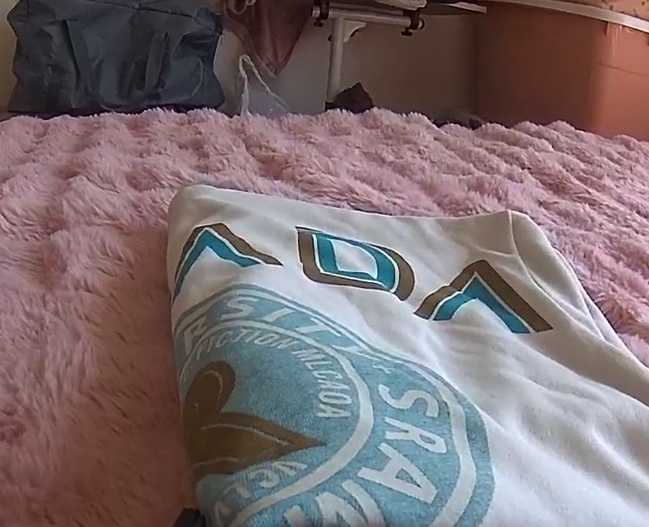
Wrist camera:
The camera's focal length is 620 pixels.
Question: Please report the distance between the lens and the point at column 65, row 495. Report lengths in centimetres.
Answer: 20.9 cm

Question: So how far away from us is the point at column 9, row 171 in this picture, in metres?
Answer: 0.559 m

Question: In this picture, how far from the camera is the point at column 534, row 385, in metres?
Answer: 0.226 m

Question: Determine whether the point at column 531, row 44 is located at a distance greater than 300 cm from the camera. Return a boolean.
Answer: False

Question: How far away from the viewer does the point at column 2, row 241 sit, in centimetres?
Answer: 39.2 cm

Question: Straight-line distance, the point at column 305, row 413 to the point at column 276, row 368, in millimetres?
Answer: 25 mm

